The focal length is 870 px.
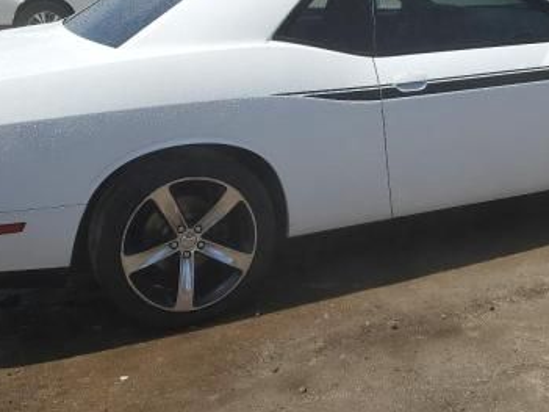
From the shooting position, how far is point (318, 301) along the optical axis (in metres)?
3.99

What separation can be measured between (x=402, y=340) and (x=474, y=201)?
0.93 meters

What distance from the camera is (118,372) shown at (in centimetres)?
353

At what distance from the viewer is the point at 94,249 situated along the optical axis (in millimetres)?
3579

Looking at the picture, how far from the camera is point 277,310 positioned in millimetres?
3931

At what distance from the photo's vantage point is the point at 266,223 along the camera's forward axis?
376cm

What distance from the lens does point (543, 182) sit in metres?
4.24

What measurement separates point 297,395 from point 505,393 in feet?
2.48

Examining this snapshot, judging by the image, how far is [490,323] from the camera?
144 inches

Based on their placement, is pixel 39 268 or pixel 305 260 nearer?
pixel 39 268

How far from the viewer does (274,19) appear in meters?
3.76

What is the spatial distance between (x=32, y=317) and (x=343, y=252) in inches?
61.0

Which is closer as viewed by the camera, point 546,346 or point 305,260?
point 546,346

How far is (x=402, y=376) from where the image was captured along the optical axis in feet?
10.8

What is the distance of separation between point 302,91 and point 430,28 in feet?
2.56

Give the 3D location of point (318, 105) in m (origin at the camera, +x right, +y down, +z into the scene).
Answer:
(0.19, -0.43, 3.70)

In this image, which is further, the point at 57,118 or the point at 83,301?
the point at 83,301

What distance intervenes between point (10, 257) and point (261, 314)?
3.59 ft

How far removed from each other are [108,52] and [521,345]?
208cm

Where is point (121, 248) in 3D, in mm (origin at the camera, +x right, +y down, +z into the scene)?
(-617, 168, 3586)

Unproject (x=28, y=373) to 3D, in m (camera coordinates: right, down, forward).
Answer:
(-0.97, 0.66, 3.59)
